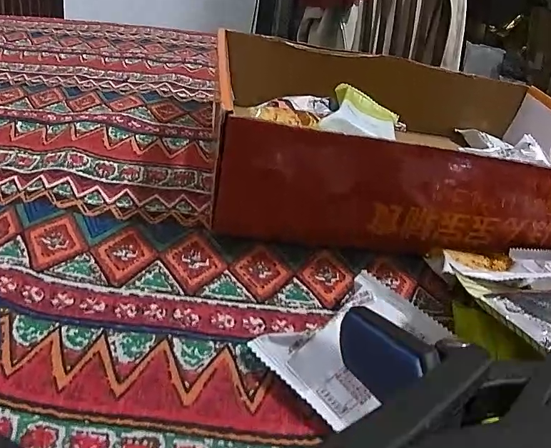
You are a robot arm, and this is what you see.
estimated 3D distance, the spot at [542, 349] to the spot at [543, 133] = 34.9 centimeters
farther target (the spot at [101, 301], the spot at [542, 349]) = the spot at [101, 301]
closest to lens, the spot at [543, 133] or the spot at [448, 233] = the spot at [448, 233]
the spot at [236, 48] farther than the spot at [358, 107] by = 7.8 centimeters
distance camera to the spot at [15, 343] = 20.0 centimeters
